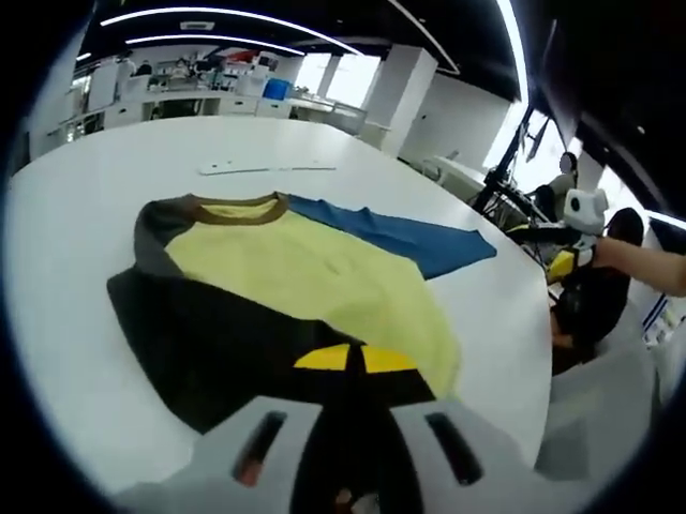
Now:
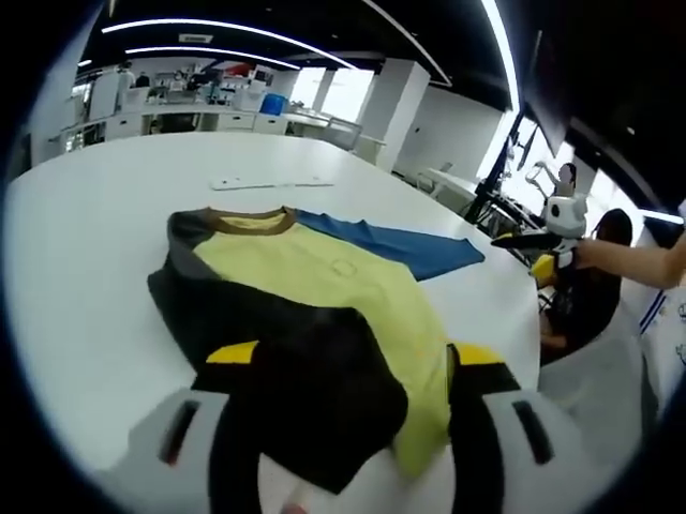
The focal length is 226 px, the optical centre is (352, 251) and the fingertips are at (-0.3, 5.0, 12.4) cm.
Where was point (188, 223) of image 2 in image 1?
[163, 213]
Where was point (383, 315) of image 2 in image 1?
[382, 319]
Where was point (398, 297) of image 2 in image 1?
[401, 298]
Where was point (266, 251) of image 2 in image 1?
[250, 244]
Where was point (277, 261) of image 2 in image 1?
[262, 256]
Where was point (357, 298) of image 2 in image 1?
[353, 300]
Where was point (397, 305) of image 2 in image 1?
[399, 308]
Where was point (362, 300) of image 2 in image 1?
[359, 302]
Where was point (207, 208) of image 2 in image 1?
[188, 195]
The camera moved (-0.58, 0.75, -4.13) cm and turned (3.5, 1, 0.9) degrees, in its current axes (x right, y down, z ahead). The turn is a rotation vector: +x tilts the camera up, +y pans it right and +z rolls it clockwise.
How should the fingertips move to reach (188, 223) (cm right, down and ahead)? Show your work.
In image 1: (163, 213)
Lens distortion: too large to triangulate
Depth by eye ≈ 21.3 cm
Right of the camera ≈ -19.3 cm
Down from the camera ≈ -3.4 cm
From the fingertips = (right, down, depth) − fingertips = (-19.3, -3.4, 21.3) − (-0.3, 5.0, 12.4) = (-19.0, -8.4, 8.9) cm
Between the fingers? no
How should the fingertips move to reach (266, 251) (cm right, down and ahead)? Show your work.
In image 1: (250, 244)
Lens distortion: too large to triangulate
Depth by eye ≈ 25.1 cm
Right of the camera ≈ -10.1 cm
Down from the camera ≈ -0.1 cm
From the fingertips = (right, down, depth) − fingertips = (-10.1, -0.1, 25.1) − (-0.3, 5.0, 12.4) = (-9.8, -5.1, 12.7) cm
Between the fingers? no
